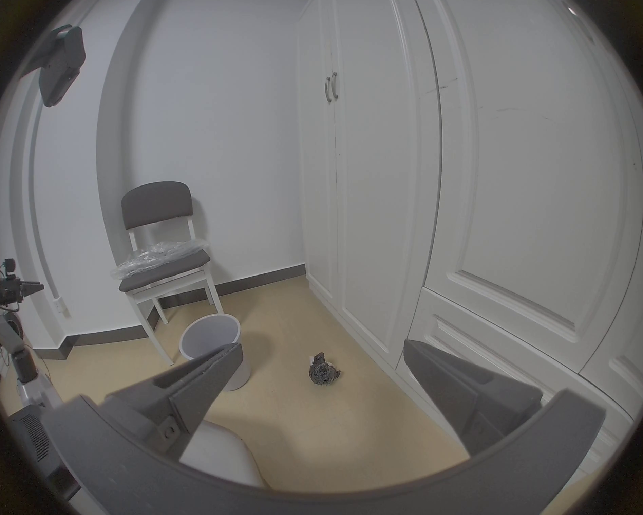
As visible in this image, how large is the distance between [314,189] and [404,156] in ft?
1.67

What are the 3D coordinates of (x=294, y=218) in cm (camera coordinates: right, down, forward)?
(-19.2, -27.8, 122.7)

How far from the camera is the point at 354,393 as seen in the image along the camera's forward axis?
537mm

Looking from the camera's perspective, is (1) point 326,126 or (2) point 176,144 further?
(2) point 176,144

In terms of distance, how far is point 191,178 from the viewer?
0.83 meters

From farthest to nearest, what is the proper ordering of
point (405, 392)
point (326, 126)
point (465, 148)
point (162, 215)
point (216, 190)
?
point (216, 190) > point (162, 215) > point (326, 126) > point (405, 392) > point (465, 148)

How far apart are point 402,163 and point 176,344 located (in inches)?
47.94

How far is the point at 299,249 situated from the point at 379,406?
1.09m

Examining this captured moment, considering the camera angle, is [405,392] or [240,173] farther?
[240,173]

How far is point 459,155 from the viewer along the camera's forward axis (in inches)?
9.49

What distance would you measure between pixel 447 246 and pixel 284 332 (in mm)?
806

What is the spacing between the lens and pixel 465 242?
10.96 inches

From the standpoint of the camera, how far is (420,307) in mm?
398

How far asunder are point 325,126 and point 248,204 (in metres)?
0.69

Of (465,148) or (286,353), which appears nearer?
(465,148)

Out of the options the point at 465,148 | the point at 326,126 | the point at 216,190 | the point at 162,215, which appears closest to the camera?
the point at 465,148

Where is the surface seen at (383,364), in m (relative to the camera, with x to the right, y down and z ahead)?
(0.245, 0.421, 0.604)

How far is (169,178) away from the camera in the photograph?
2.508ft

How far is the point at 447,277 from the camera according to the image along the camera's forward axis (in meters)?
0.33

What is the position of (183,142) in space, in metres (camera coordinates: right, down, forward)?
(-0.800, -0.667, 0.726)

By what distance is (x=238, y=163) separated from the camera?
929mm

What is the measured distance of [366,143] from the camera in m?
0.44

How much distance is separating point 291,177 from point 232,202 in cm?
42.0
